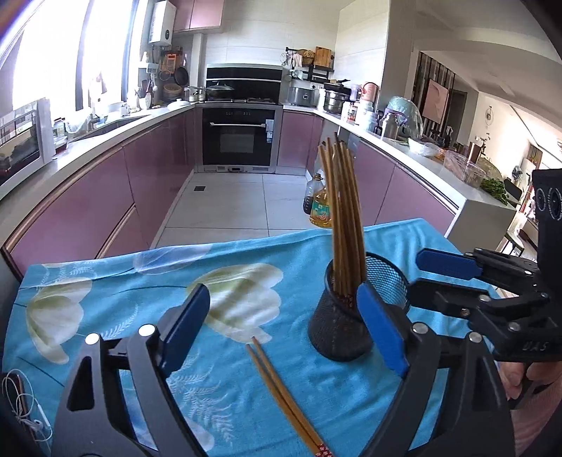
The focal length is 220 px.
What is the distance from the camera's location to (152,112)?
4.307 ft

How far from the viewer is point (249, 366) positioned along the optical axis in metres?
0.19

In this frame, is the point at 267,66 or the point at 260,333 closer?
the point at 260,333

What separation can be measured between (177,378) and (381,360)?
23.3 cm

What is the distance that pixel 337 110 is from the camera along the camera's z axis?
180.1 cm

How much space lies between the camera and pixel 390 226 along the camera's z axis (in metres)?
0.45

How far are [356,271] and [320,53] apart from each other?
2.88 m

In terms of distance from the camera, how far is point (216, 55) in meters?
1.94

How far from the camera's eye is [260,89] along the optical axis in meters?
2.16

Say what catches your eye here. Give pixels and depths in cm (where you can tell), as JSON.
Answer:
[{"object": "oil bottle", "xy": [320, 207], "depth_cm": 162.4}, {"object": "white cable", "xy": [21, 404]}, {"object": "black mesh cup", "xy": [339, 330]}, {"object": "blue flowered cloth", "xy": [105, 302], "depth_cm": 20.8}]

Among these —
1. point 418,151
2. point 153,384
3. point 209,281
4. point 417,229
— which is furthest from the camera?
point 418,151

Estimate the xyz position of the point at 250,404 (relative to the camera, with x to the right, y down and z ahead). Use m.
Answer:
(-0.032, 0.175, 0.158)

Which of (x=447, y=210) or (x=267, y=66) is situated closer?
(x=447, y=210)

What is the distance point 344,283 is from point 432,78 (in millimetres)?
4060

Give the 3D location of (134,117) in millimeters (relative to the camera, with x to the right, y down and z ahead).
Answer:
(-1154, -853, 1225)

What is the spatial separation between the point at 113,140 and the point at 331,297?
0.99 meters

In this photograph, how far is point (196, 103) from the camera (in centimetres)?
186.0

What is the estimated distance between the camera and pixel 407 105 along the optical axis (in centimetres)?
121.4
